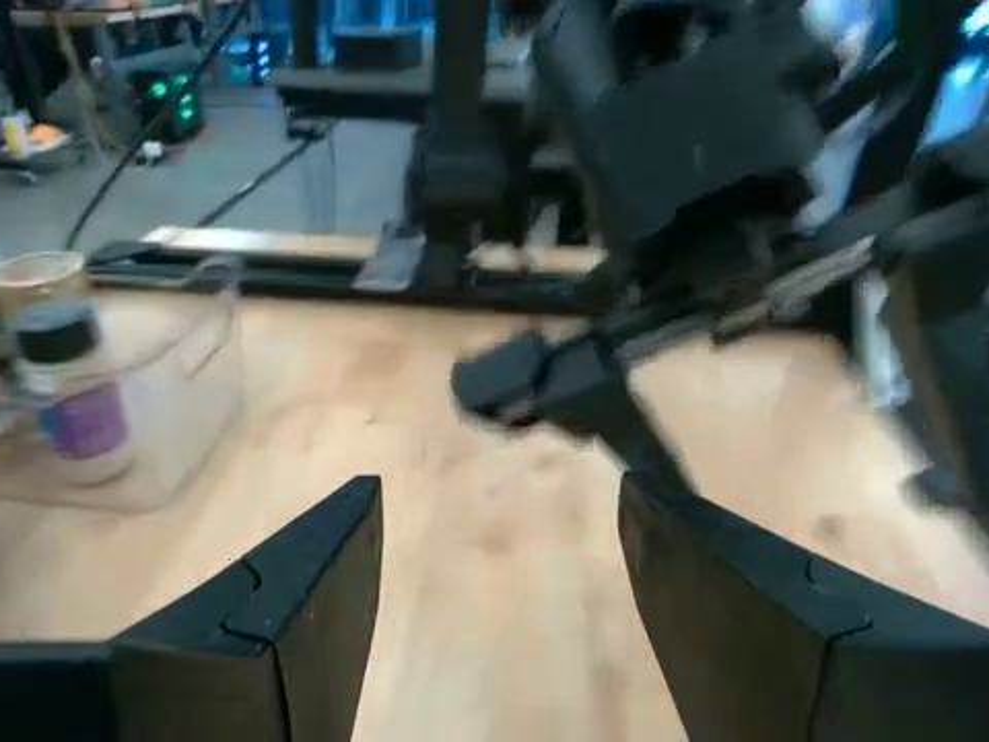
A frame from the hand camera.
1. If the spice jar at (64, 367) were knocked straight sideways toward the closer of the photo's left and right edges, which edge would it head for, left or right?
left
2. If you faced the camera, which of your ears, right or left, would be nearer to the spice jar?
right
